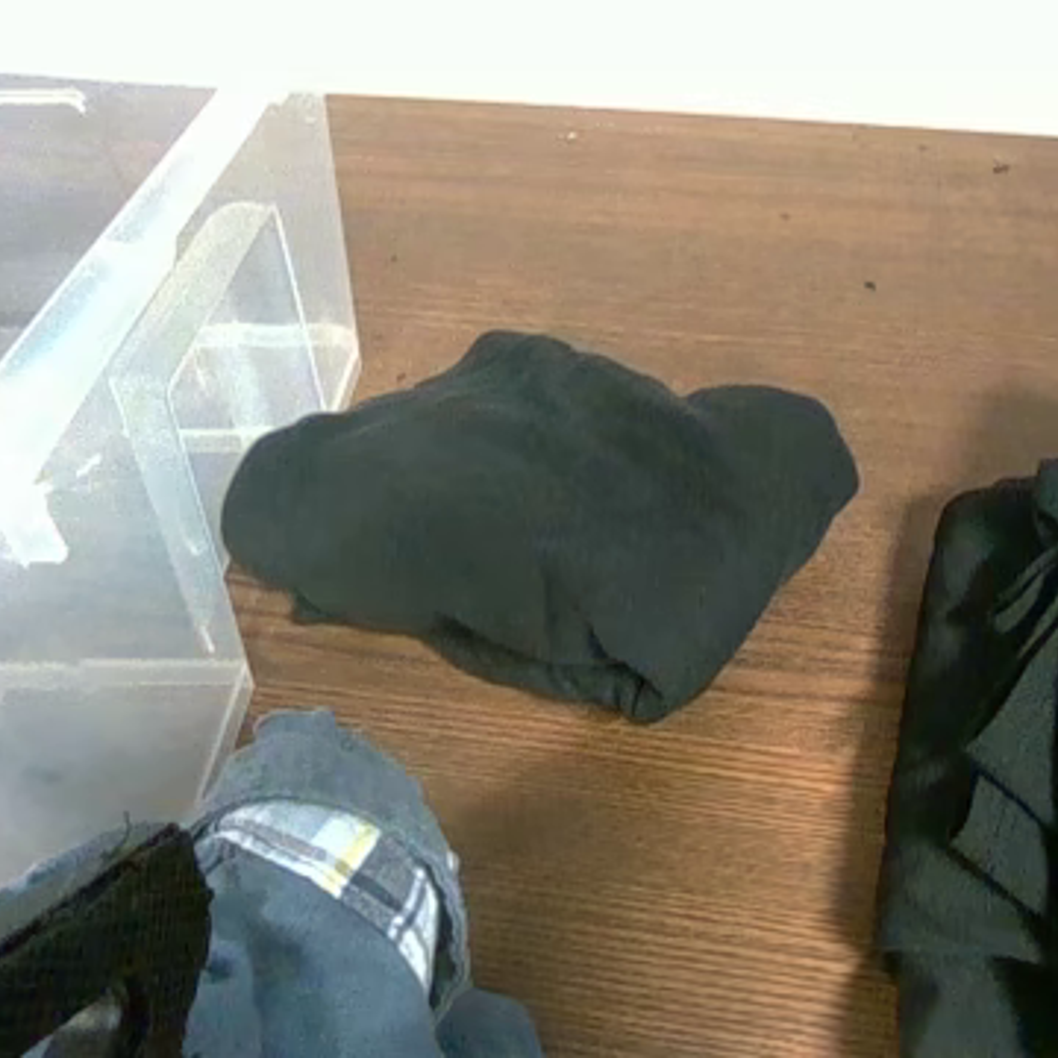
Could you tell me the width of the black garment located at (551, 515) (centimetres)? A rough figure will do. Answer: 11
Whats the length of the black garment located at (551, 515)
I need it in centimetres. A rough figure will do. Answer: 16
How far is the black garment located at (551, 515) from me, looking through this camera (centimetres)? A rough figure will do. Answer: 27
